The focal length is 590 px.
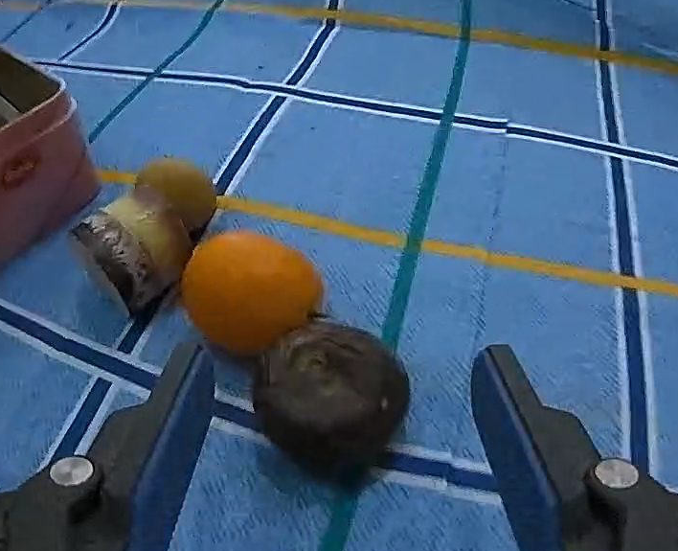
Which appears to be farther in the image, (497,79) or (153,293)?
(497,79)

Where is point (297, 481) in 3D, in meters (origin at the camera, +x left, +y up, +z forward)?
(0.011, -0.053, 0.145)

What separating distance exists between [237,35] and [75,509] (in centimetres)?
29.3

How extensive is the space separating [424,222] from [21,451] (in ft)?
0.500

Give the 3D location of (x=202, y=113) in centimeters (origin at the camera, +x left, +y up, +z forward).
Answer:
(6.3, 7.4, 26.0)

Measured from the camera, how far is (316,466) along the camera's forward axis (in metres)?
0.138

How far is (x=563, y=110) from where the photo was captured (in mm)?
251

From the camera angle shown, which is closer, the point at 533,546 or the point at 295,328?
the point at 533,546

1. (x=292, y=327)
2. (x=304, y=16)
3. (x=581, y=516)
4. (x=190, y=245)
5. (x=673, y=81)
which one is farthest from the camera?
(x=304, y=16)

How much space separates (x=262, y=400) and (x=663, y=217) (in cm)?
16.5

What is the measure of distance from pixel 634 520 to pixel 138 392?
13.5 cm

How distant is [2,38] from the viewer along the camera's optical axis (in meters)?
0.343

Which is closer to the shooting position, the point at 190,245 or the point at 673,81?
the point at 190,245

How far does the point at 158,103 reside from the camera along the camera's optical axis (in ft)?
0.882

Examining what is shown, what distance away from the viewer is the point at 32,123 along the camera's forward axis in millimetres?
184

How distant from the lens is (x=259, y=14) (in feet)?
1.059

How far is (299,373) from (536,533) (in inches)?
2.88

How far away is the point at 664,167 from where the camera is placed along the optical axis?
0.730 ft

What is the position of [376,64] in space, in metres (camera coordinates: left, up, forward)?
(-0.019, 0.105, 0.281)

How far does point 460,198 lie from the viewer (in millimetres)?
214

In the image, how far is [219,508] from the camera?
0.140 m

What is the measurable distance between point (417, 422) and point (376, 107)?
154 millimetres

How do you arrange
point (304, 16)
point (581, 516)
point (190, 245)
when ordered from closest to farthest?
1. point (581, 516)
2. point (190, 245)
3. point (304, 16)
